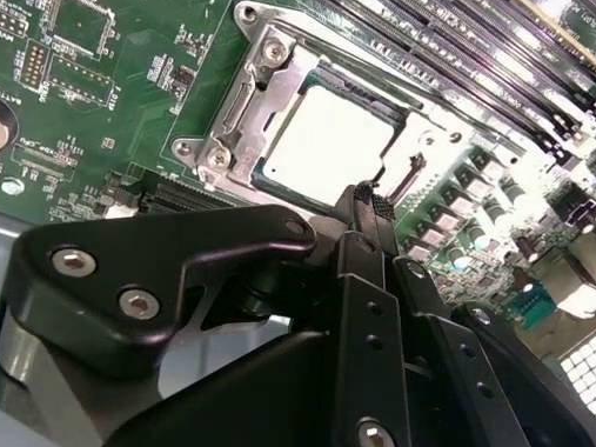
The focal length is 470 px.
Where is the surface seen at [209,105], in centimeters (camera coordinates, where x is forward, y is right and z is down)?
(17.5, -3.2, -4.3)

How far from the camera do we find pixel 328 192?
0.633 feet

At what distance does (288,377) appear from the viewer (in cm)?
7.9

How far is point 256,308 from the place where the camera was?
0.111m

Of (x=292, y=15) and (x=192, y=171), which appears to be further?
(x=192, y=171)

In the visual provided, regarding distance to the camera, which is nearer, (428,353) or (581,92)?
(428,353)

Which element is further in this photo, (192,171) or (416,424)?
(192,171)

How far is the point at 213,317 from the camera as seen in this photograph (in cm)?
10.6

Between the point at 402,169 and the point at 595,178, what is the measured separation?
98mm

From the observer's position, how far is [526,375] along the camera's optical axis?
100 mm

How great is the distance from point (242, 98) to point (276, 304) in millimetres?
86

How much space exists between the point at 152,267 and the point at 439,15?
0.435 feet

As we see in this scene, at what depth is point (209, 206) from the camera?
19.7cm

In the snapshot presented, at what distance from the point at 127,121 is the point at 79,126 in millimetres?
18

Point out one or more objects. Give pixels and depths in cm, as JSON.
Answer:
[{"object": "silvery cpu cover", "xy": [256, 89], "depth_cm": 16.7}]

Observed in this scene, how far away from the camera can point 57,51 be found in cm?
16.0

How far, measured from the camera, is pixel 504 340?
110 millimetres

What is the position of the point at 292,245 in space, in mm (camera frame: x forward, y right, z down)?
(108, -1, 5)
